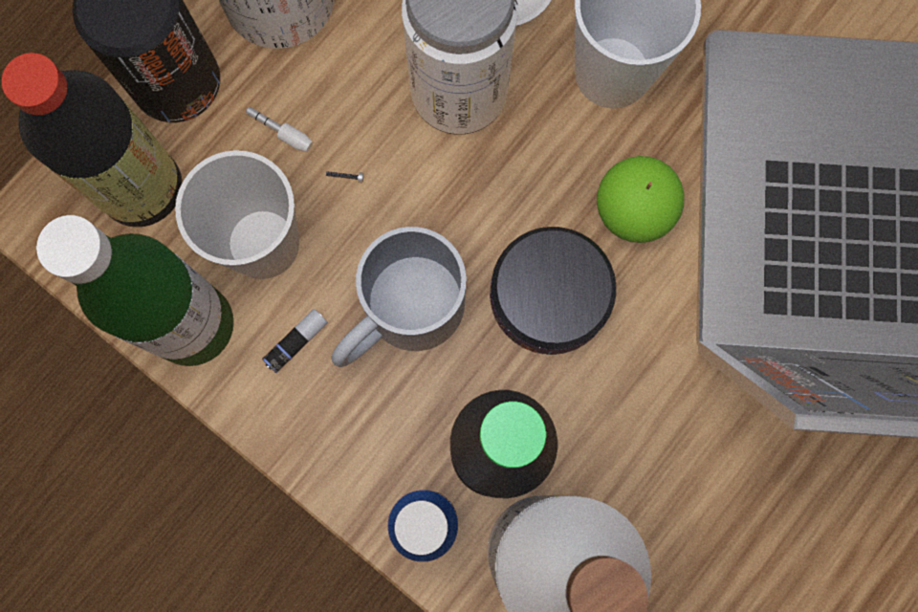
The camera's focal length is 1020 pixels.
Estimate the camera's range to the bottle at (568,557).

It's 17.5 inches away.

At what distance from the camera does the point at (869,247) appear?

Estimated at 28.2 inches.

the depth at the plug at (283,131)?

Approximately 28.7 inches.

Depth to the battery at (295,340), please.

27.6 inches or so.

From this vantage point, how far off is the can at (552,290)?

27.0 inches.

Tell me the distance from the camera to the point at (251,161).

Close to 25.4 inches.

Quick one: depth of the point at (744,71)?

About 29.1 inches.

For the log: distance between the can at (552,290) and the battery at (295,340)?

Somewhere around 7.1 inches.

